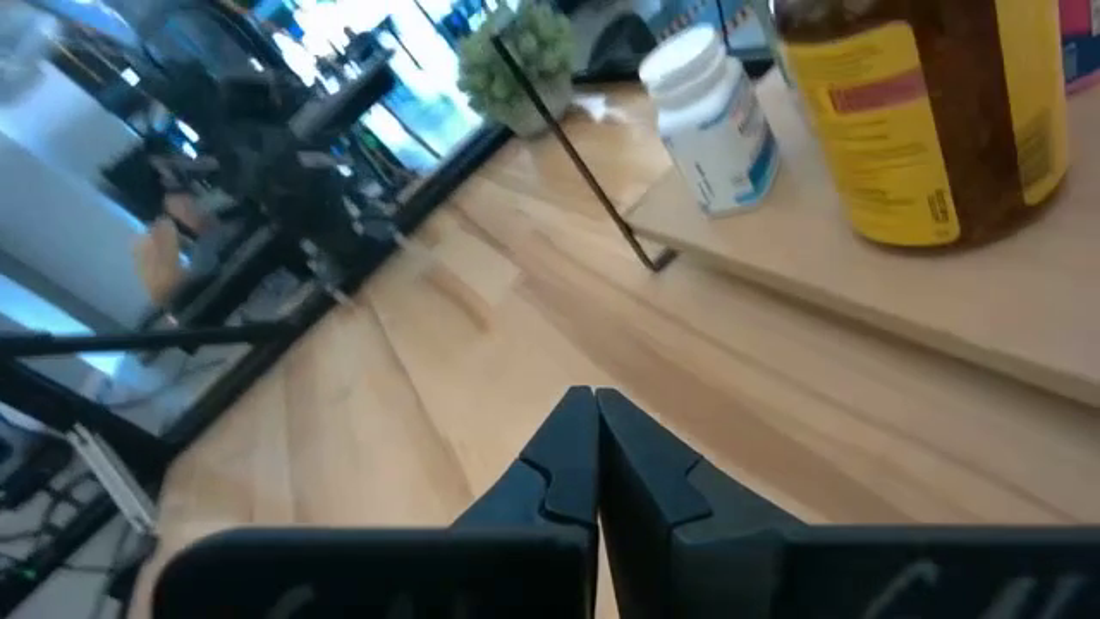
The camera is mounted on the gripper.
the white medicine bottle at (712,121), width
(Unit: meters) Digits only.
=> 0.051
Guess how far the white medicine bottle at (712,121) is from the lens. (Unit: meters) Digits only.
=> 0.261
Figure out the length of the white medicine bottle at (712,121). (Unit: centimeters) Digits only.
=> 9.3
